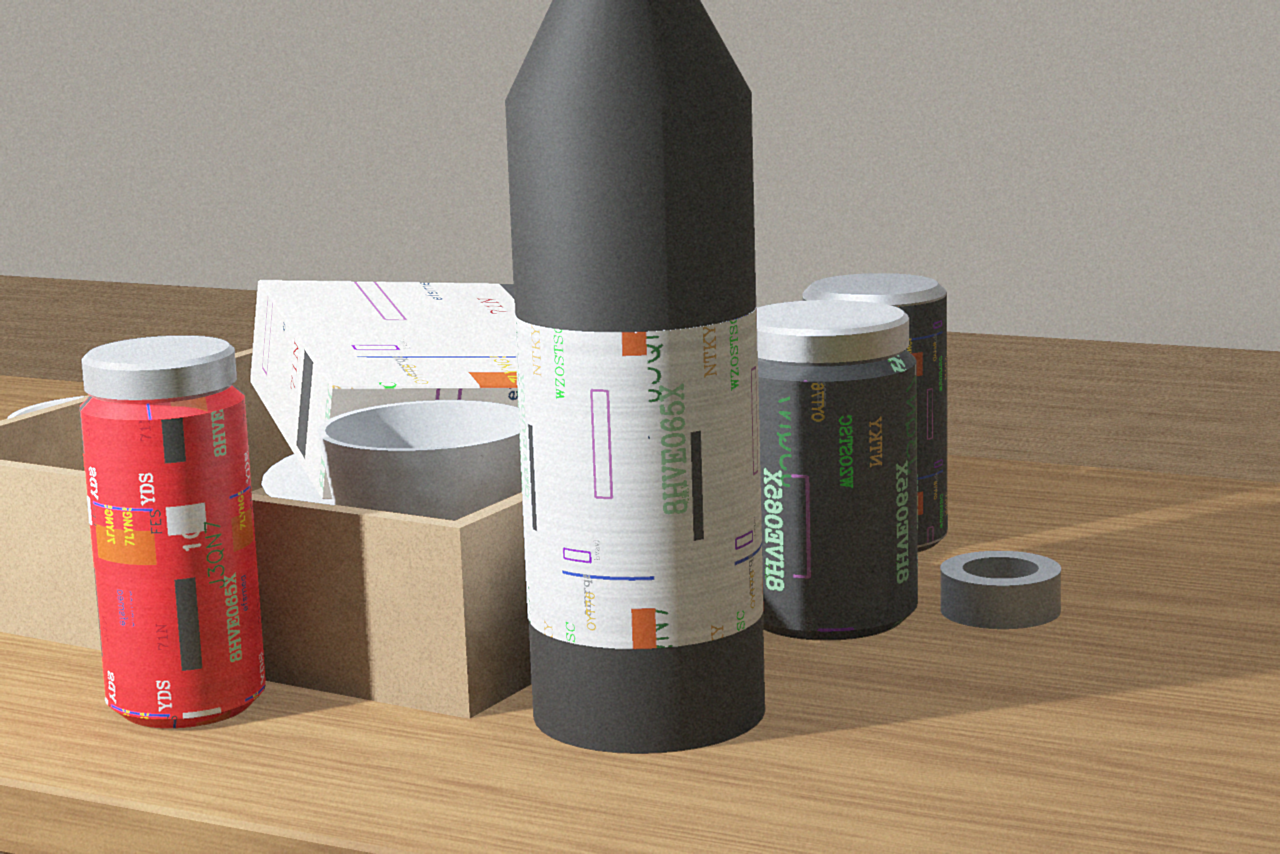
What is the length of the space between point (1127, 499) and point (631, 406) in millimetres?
423

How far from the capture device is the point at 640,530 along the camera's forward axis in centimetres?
83.5

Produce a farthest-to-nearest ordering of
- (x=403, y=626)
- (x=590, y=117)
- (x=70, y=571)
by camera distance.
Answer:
(x=70, y=571) > (x=403, y=626) > (x=590, y=117)

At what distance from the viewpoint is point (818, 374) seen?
942 millimetres

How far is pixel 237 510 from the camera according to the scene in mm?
888

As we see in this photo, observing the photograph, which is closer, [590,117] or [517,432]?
[590,117]

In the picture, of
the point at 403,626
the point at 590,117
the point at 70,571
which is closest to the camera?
the point at 590,117

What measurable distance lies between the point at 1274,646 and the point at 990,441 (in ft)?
12.384

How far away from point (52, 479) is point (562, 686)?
10.18 inches

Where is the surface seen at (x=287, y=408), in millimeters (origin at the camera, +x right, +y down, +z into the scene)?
(-166, -9, 1113)

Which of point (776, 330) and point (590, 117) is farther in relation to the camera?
point (776, 330)

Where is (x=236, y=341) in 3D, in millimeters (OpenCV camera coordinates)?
(-1020, -216, 5977)

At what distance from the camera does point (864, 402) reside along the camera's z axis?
94.5 cm

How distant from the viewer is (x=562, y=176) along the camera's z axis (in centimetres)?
81.3

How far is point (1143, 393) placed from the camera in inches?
199.41

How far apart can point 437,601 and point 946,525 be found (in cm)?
30.4

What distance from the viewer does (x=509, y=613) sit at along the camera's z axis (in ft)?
2.995

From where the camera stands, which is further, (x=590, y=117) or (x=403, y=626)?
(x=403, y=626)

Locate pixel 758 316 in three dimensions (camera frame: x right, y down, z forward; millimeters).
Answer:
(49, -45, 973)

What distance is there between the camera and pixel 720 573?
848mm

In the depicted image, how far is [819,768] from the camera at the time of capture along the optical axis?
835 millimetres

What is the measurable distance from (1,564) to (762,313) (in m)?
0.342

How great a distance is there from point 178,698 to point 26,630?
0.505 ft
